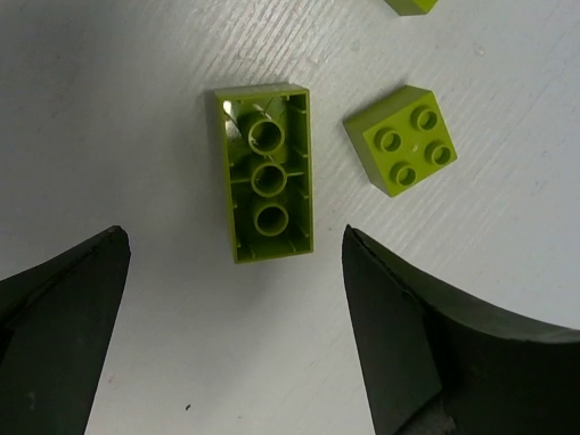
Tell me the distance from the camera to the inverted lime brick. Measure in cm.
17.2 cm
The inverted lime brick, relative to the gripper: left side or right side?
right
